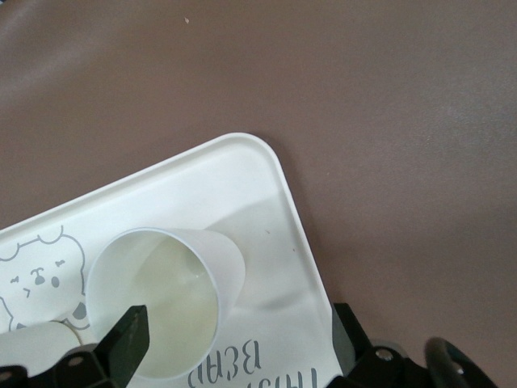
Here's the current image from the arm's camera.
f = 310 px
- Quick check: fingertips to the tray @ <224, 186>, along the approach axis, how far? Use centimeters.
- Estimated 7.8 cm.
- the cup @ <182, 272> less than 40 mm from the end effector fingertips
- no
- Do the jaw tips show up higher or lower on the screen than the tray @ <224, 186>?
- The jaw tips are lower in the image.
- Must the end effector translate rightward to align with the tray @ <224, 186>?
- no
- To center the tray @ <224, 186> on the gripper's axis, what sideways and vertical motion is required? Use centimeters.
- It's 1.5 cm left and 5.8 cm up.
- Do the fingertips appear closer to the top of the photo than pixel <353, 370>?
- Yes.
